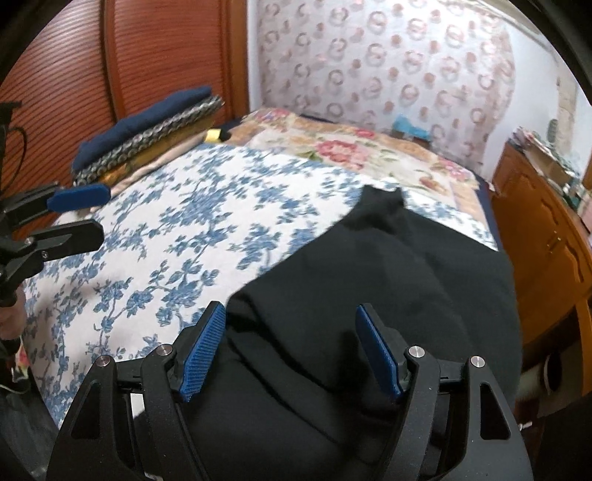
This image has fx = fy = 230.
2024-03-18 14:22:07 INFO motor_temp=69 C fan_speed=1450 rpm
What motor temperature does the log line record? The log line records a motor temperature of 69 C.
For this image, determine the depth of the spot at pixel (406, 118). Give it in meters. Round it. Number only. 1.50
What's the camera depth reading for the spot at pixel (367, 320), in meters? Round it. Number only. 0.09
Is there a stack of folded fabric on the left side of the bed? Yes, there is.
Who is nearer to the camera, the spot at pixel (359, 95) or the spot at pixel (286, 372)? spot at pixel (286, 372)
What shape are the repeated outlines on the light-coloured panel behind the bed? They are round, like rings.
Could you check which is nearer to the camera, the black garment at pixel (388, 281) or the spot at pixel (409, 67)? black garment at pixel (388, 281)
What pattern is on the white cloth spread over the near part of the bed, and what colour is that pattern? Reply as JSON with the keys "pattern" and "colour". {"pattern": "floral", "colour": "blue"}
